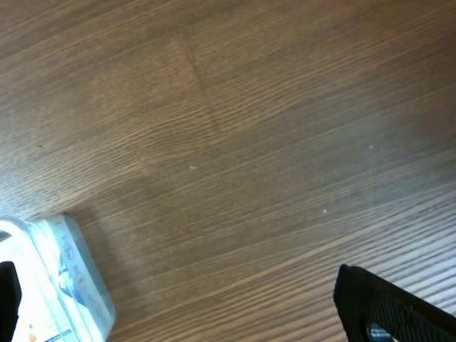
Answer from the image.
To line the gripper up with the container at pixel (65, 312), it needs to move 9.2 cm to the left.
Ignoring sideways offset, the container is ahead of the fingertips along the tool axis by 10.5 cm.
